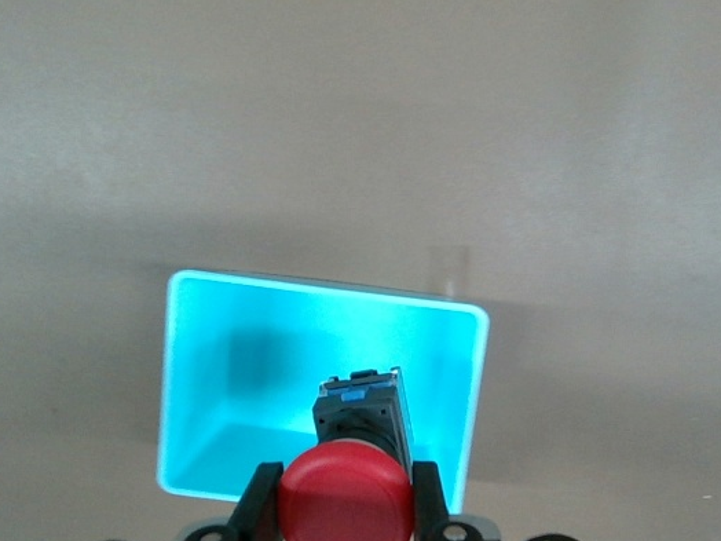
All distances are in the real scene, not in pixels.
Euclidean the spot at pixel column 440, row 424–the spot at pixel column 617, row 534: 0.143 m
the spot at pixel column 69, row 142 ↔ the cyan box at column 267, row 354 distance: 0.165 m
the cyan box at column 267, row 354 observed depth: 0.321 m
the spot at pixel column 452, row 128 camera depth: 0.296 m
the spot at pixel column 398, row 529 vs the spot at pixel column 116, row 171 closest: the spot at pixel column 398, row 529
